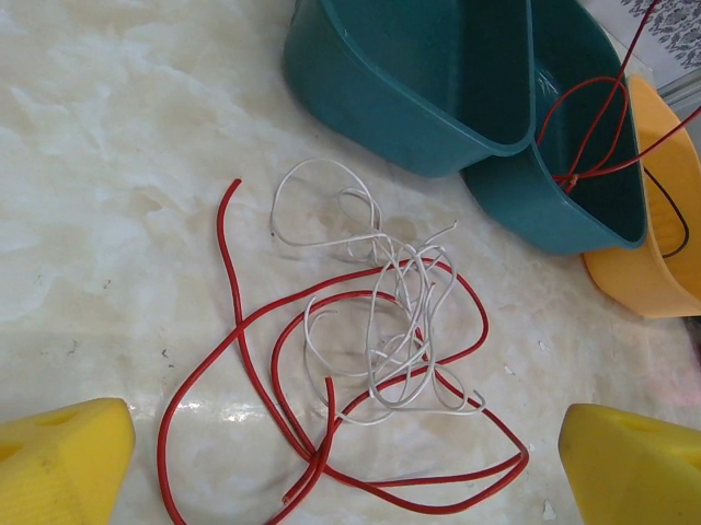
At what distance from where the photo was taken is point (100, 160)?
187mm

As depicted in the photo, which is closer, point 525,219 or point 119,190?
point 119,190

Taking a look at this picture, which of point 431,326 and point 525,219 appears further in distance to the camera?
point 525,219

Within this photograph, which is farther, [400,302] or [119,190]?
[400,302]

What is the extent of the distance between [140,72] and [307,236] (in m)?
0.12

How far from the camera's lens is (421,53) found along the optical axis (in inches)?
13.26

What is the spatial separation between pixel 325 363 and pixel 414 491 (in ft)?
0.29

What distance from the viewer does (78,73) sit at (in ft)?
0.63

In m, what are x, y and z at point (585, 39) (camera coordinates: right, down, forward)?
(0.238, -0.223, 0.419)

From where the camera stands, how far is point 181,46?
0.22 metres

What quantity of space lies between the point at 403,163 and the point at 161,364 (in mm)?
184

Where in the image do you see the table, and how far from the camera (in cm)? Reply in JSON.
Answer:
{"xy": [110, 164], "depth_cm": 18.8}

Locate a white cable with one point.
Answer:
[406, 318]

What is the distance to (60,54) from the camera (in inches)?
7.43

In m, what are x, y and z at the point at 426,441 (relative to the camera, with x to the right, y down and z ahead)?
(0.048, 0.101, 0.247)

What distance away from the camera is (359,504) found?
21.3 cm

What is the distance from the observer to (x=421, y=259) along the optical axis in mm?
274

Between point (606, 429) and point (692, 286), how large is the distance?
1.572ft

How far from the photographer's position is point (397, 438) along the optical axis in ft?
0.78
